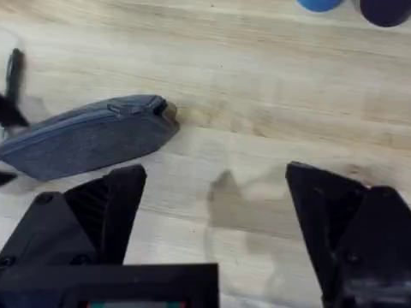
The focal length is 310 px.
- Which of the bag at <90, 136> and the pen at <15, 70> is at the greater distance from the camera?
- the pen
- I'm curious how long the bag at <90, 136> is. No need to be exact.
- 0.24 m
